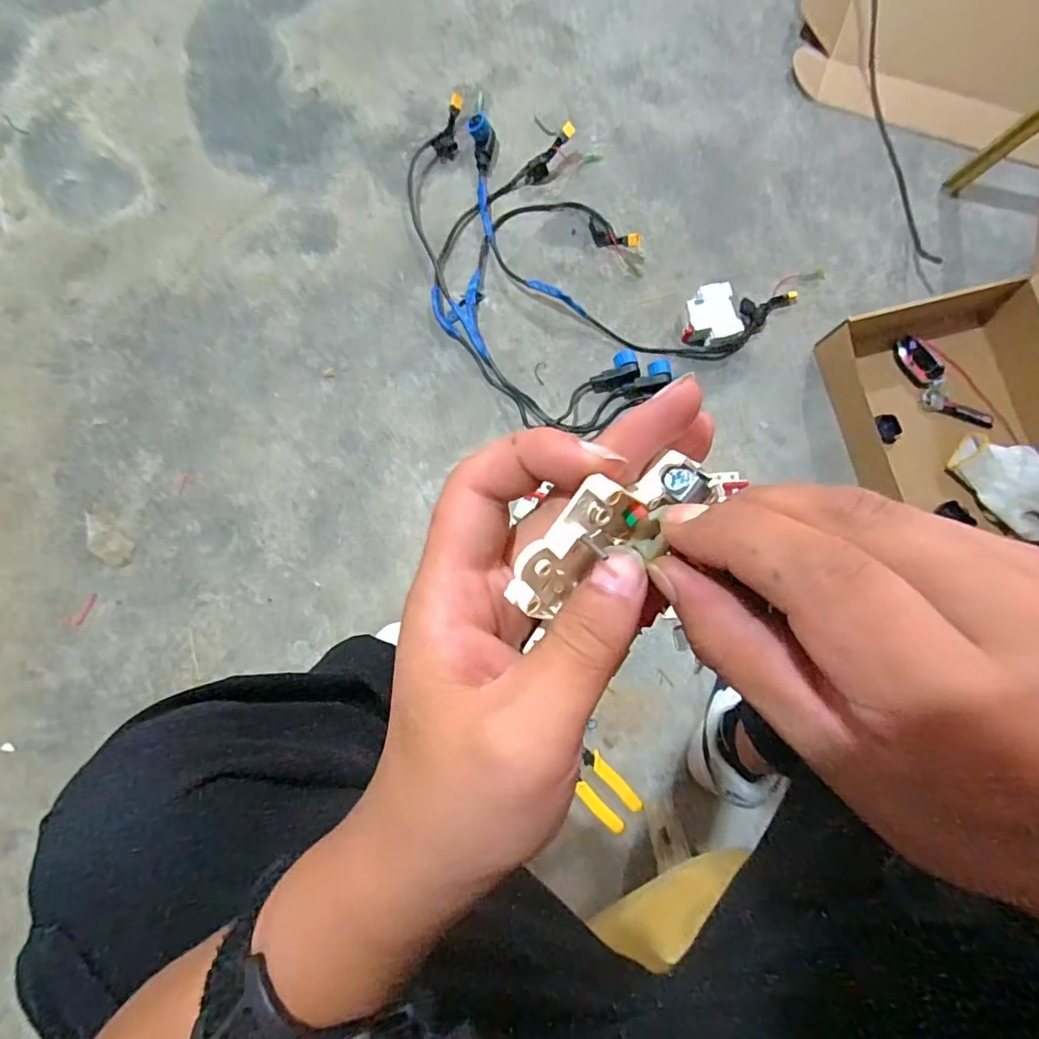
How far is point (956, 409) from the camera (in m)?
0.783
